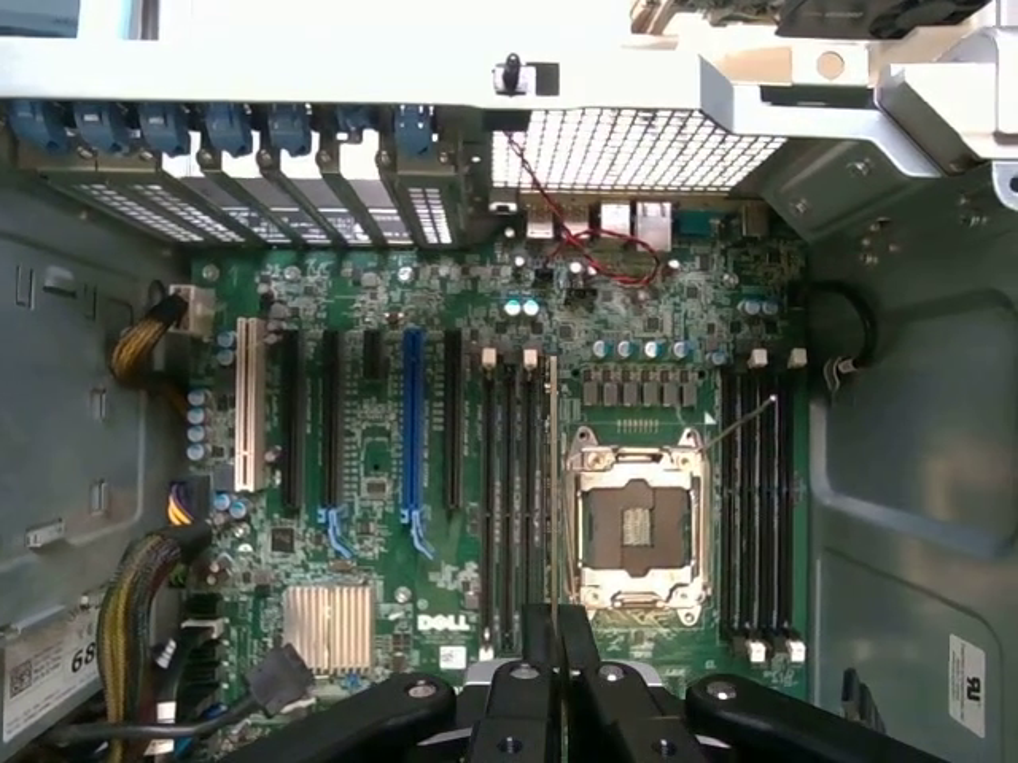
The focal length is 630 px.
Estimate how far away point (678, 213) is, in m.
0.318
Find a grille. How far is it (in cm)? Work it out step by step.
Position in the image: (581, 150)
Edge pixels: (522, 149), (771, 153)
Size in pixels = √((771 - 522)² + (153 - 149)²) = 249 px
Physical size ≈ 10.0 cm
Distance from the camera = focal length · physical size / size in pixels = 630 · 10.0 / 249 = 25.3 cm
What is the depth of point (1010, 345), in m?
0.206
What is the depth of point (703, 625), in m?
0.327
